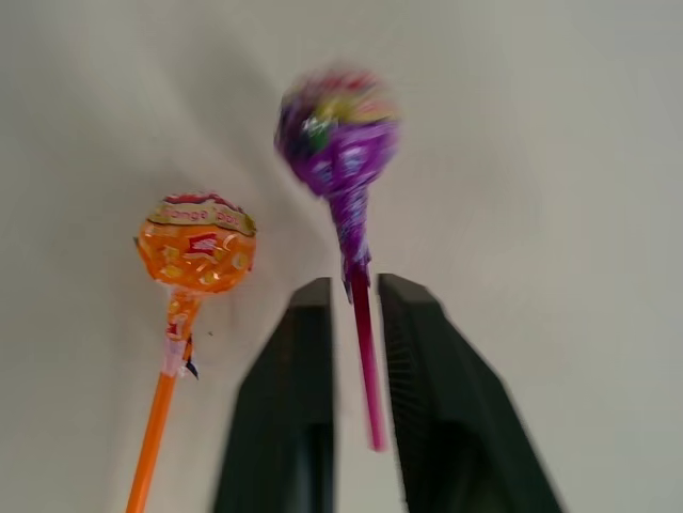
Between the purple lollipop at (337,135) and the spot at pixel (167,370), the one lying at greater depth is the spot at pixel (167,370).
Measured from the camera, the spot at pixel (195,376) is 5 in away.
Measured from the camera, the spot at pixel (358,157) is 4 in away.
